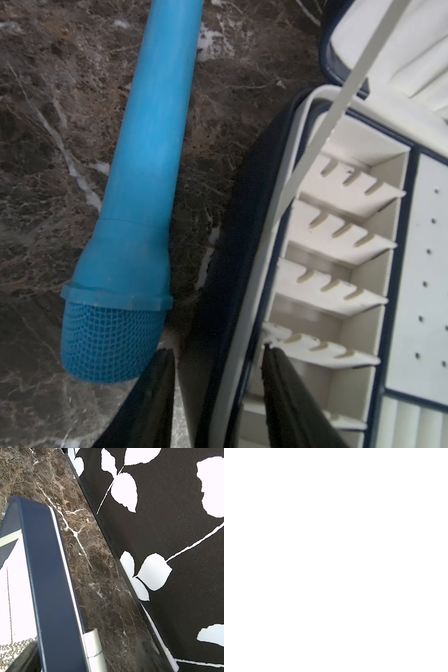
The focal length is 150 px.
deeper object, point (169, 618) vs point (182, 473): Point (169, 618).
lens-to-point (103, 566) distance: 38.4 centimeters.
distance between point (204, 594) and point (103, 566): 20.7 centimeters.
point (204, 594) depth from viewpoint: 28.8 centimeters.
